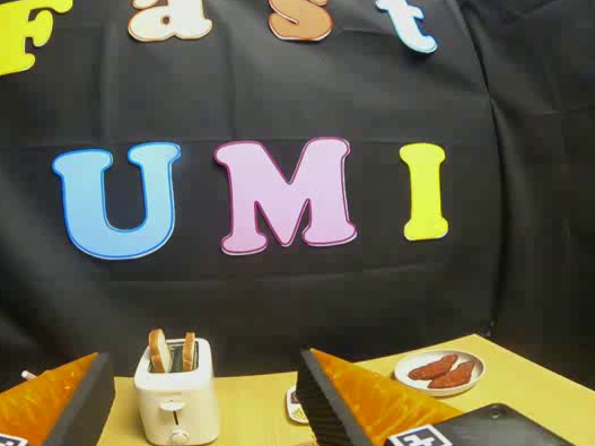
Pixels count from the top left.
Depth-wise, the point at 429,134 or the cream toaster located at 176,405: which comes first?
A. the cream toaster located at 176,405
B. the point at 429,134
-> A
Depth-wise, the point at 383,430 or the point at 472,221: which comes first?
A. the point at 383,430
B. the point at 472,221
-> A
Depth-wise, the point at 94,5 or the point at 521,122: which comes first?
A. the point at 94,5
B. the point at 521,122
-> A
